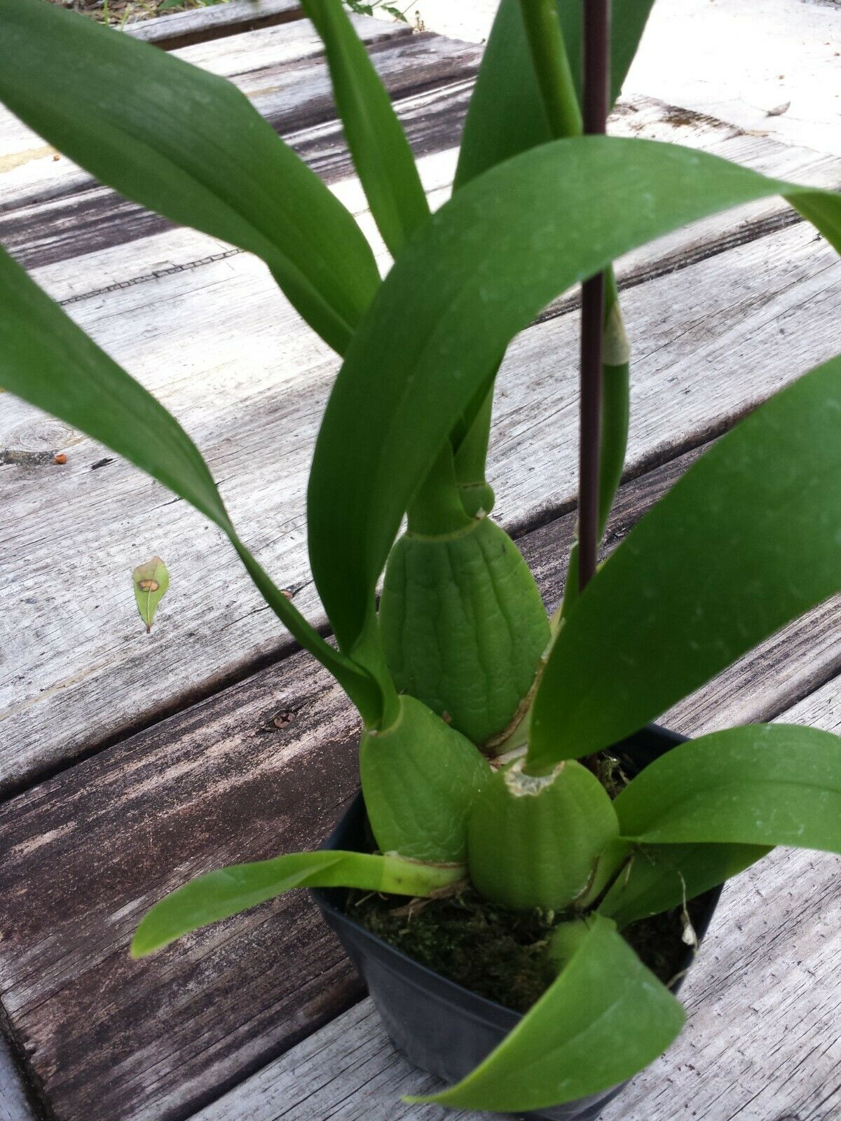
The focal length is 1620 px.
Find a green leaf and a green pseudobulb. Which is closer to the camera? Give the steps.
Green leaf: pixel (277, 881), depth ≈ 42.1 cm
Green pseudobulb: pixel (463, 627), depth ≈ 48.5 cm
Compare the depths: 42.1 < 48.5
Answer: green leaf
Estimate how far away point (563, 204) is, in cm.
33.3
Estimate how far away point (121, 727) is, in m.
0.65
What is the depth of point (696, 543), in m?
0.36
